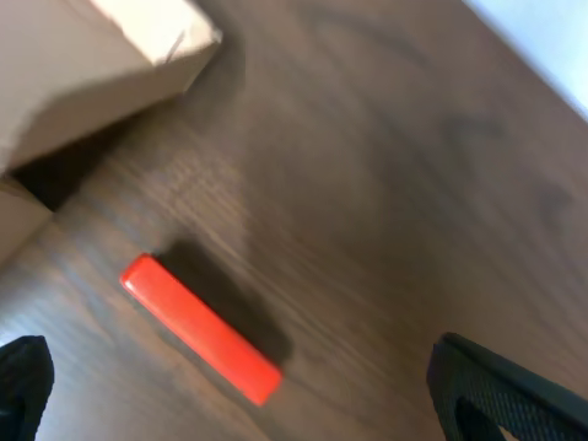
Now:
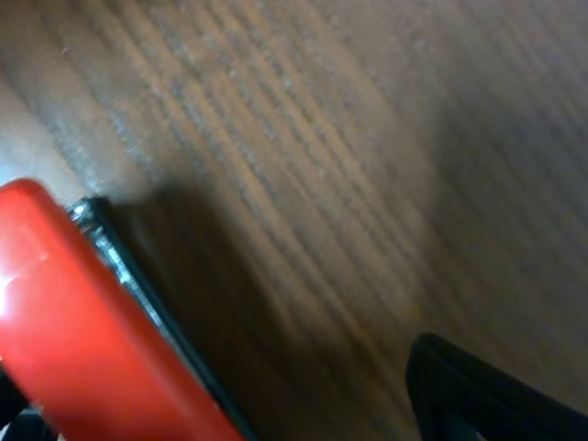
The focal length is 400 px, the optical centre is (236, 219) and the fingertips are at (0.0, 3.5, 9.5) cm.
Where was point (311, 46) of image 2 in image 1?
[221, 171]
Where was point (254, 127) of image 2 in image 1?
[207, 209]
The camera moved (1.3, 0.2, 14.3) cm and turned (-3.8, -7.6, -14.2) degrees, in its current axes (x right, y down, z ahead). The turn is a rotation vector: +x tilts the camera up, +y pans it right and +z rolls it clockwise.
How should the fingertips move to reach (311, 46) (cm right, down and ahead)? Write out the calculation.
In image 1: (221, 171)
Lens distortion: small
With the camera's turn undone = (221, 171) rotated by (3.8, 7.6, 14.2) degrees = (290, 148)
Shift in y = 148 - 46 = 102 px
Pixels from centre = 148 - 219 = -71 px
Depth = (focal length * move down - pixels from centre * move ahead) / shift = (400 * 0.2 - (-71) * 14.3) / 102 = (80 - (-1015.3)) / 102 = 1095.3 / 102 = 10.7 cm
Right of the camera = (x - centre x) * depth / focal length = (311 - 236) * 10.7 / 400 = 2.0 cm
Down from the camera = (y - centre y) * depth / focal length = (46 - 219) * 10.7 / 400 = -4.6 cm
Offset = (right, down, depth) - fingertips = (2.0, -4.6, 10.7) - (0.0, 3.5, 9.5) = (2.0, -8.1, 1.2) cm
Would closing now pinch that exact spot? no
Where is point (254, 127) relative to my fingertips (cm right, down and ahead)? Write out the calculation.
In image 1: (207, 209)
Lens distortion: small
With the camera's turn undone = (207, 209) rotated by (3.8, 7.6, 14.2) degrees = (266, 182)
Shift in y = 182 - 127 = 55 px
Pixels from centre = 182 - 219 = -37 px
Depth = (focal length * move down - pixels from centre * move ahead) / shift = (400 * 0.2 - (-37) * 14.3) / 55 = (80 - (-529.1)) / 55 = 609.1 / 55 = 11.1 cm
Right of the camera = (x - centre x) * depth / focal length = (254 - 236) * 11.1 / 400 = 0.5 cm
Down from the camera = (y - centre y) * depth / focal length = (127 - 219) * 11.1 / 400 = -2.6 cm
Offset = (right, down, depth) - fingertips = (0.5, -2.6, 11.1) - (0.0, 3.5, 9.5) = (0.5, -6.1, 1.6) cm
Would closing now pinch that exact spot? no
